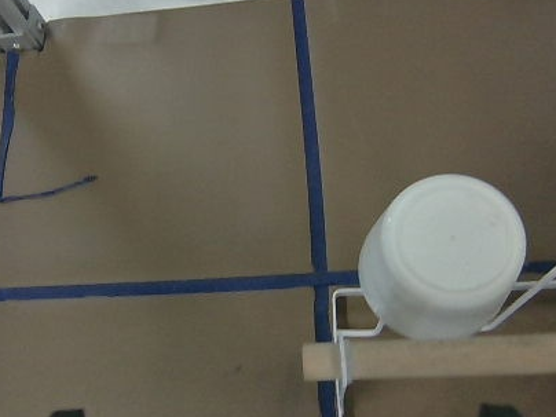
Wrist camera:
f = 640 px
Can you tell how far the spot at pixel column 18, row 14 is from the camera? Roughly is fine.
19 in
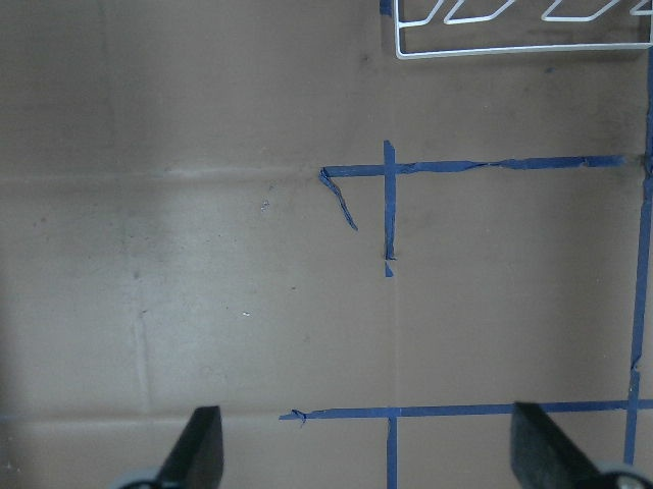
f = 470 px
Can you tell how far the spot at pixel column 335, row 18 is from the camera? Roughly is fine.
17 in
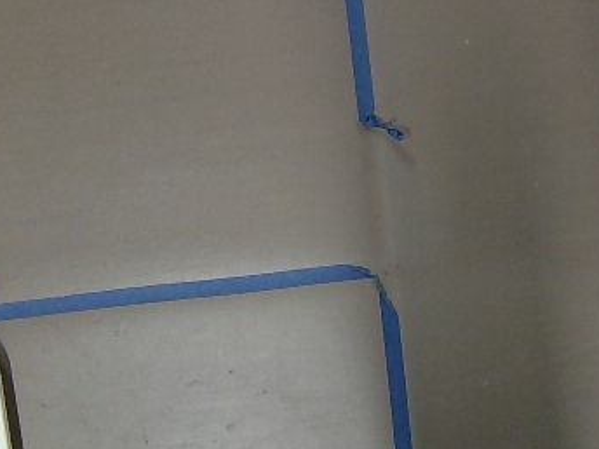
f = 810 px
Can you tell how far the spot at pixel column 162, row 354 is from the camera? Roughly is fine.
19 in
